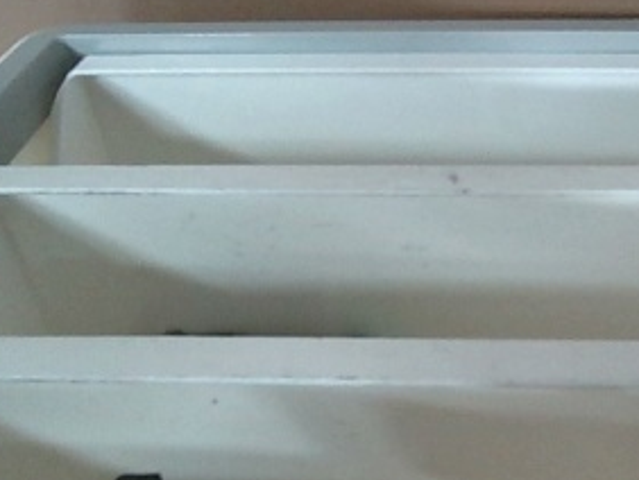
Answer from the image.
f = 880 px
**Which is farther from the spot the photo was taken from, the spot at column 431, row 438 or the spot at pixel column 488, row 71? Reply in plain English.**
Of the spot at column 431, row 438 and the spot at pixel column 488, row 71, the one sitting further away is the spot at pixel column 488, row 71.

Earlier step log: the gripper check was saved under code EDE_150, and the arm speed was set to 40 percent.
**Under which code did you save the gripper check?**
The gripper check was saved under code EDE_150.

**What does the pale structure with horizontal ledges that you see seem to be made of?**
Plastic or painted metal

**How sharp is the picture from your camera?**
The picture is rather soft and slightly blurry, with little fine detail.

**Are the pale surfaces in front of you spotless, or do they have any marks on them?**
They have some small dark specks and faint scuff marks.

